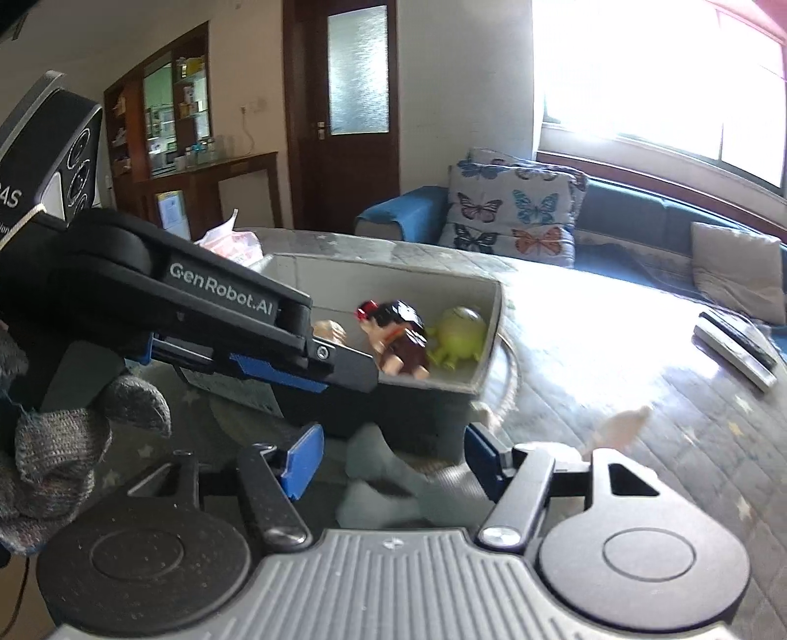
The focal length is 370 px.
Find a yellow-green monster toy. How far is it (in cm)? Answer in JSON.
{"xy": [460, 332], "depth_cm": 33.0}
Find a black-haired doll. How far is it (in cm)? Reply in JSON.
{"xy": [394, 330], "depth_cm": 31.0}
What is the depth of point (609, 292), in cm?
48.1
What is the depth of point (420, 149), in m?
1.908
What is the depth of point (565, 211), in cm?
142.8
